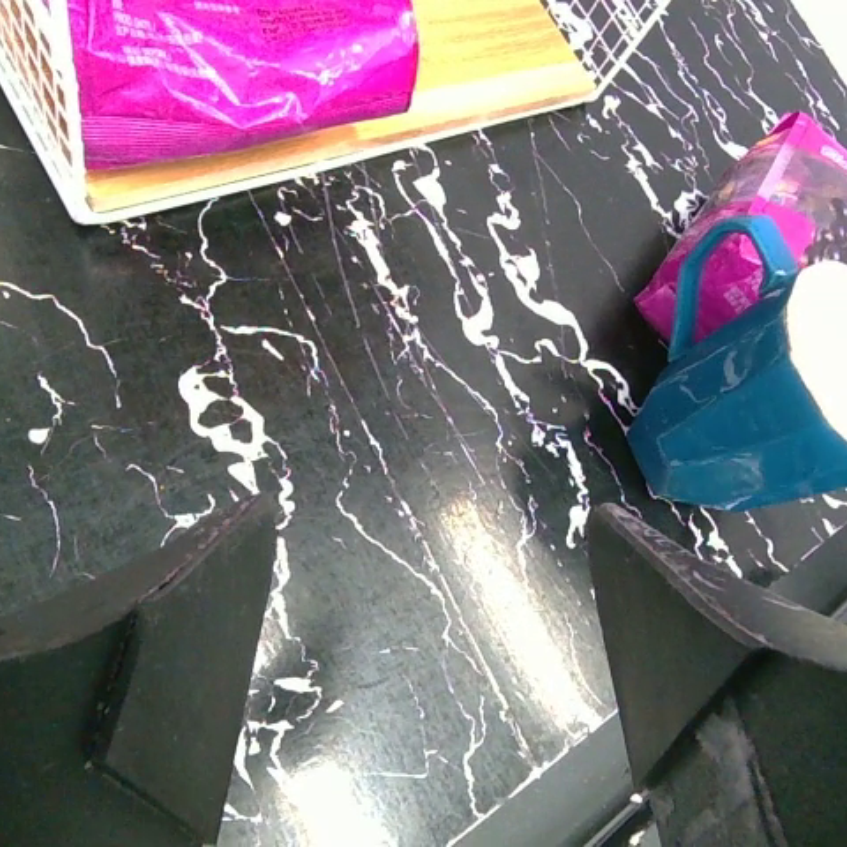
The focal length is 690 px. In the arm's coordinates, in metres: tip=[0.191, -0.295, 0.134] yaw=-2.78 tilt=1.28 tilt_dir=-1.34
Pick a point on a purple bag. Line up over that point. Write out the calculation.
Purple bag: at (184, 78)
Spot straight below the gripper: (305, 598)
Error right in the image ≈ -0.072 m
Error up in the image ≈ 0.165 m
Image right, in the arm's axes = (cos(yaw), sin(yaw)) = (cos(-2.78), sin(-2.78)) = (-0.935, -0.354)
Image up, in the arm's axes = (-sin(yaw), cos(yaw)) = (0.354, -0.935)
Move = error right × image right + error up × image up = -0.072 × (-0.935, -0.354) + 0.165 × (0.354, -0.935) = (0.126, -0.129) m
Target = tip + move = (0.191, -0.295) + (0.126, -0.129) = (0.317, -0.424) m
Distance to move = √(0.126² + (-0.129)²) = 0.180 m
Lined up before the move (within 0.02 m)? 0.180 ≥ 0.02, so no
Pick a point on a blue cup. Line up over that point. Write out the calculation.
Blue cup: at (733, 433)
Spot straight below the gripper: (305, 598)
Error right in the image ≈ 0.150 m
Error up in the image ≈ 0.065 m
Image right, in the arm's axes = (cos(yaw), sin(yaw)) = (cos(-2.78), sin(-2.78)) = (-0.935, -0.354)
Image up, in the arm's axes = (-sin(yaw), cos(yaw)) = (0.354, -0.935)
Move = error right × image right + error up × image up = 0.150 × (-0.935, -0.354) + 0.065 × (0.354, -0.935) = (-0.117, -0.114) m
Target = tip + move = (0.191, -0.295) + (-0.117, -0.114) = (0.074, -0.409) m
Distance to move = √((-0.117)² + (-0.114)²) = 0.163 m
Lined up before the move (within 0.02 m)? 0.163 ≥ 0.02, so no
